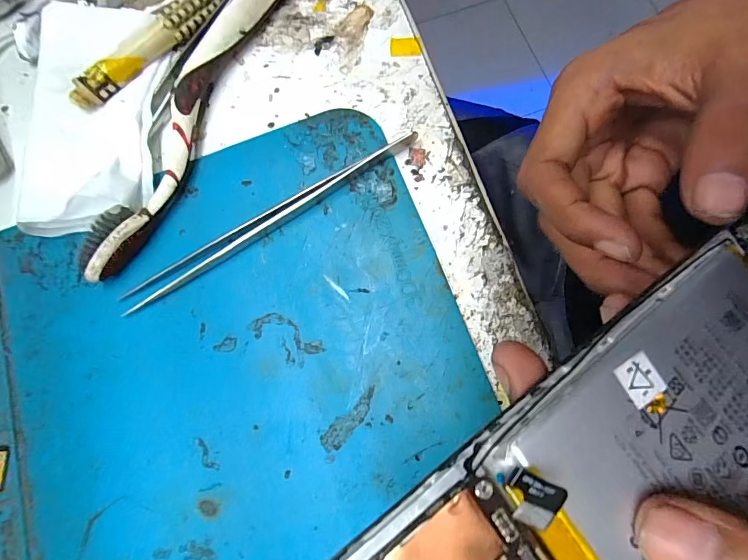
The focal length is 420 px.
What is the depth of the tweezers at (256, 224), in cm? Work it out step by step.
Opposite edges: (124, 312), (414, 132)
Physical span parallel to the image plane: about 13.5 cm
Apparent span = sqrt((414 - 124)^2 + (312 - 132)^2) = 341 px
Depth = focal length * physical span / apparent span = 420 * 13.5 / 341 = 16.6 cm
